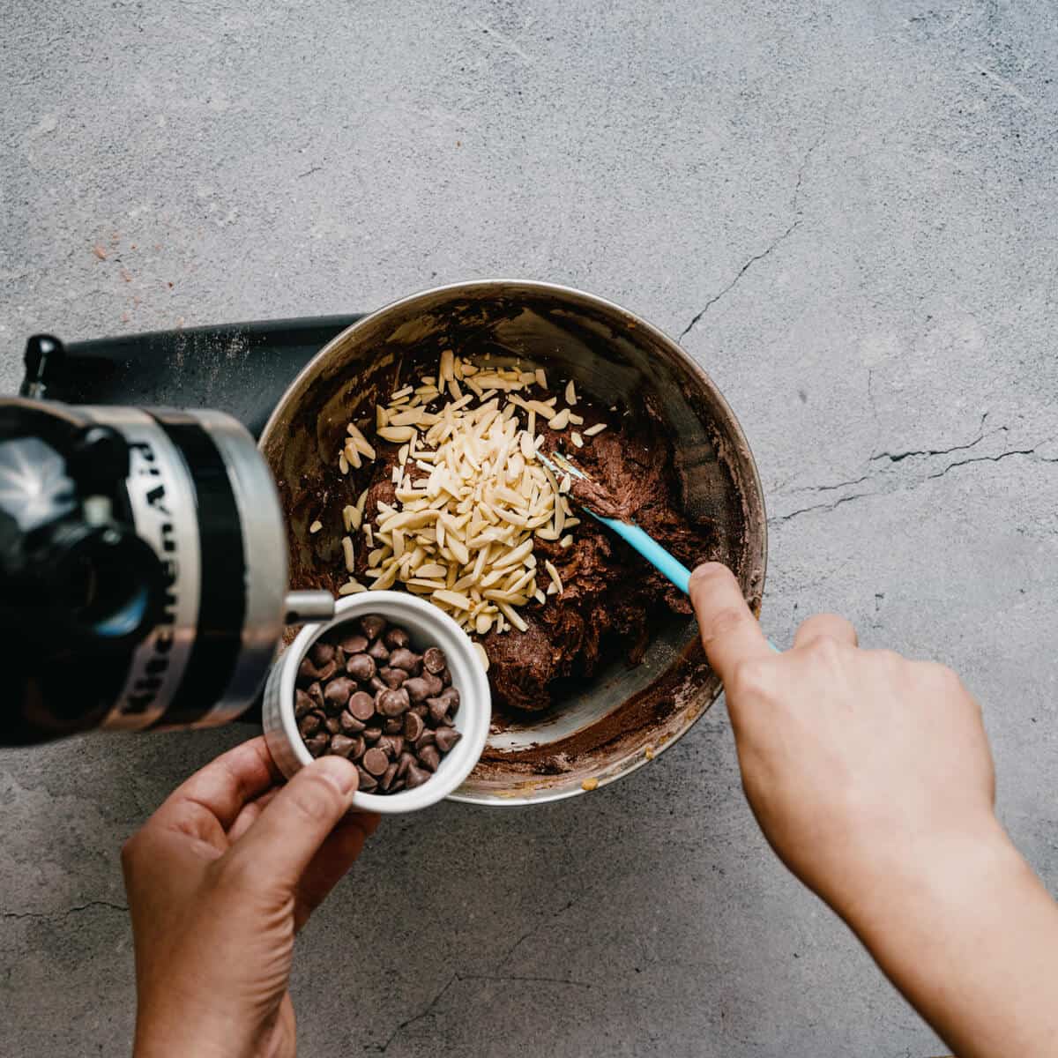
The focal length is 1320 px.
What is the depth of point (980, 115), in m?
0.676
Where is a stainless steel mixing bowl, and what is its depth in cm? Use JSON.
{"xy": [599, 372], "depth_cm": 59.4}
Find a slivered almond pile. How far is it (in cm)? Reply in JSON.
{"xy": [465, 493], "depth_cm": 56.1}
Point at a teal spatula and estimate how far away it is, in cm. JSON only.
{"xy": [626, 529], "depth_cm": 56.2}
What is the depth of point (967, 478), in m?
0.664
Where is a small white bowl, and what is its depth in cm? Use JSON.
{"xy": [421, 638], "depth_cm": 53.1}
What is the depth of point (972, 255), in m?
0.671
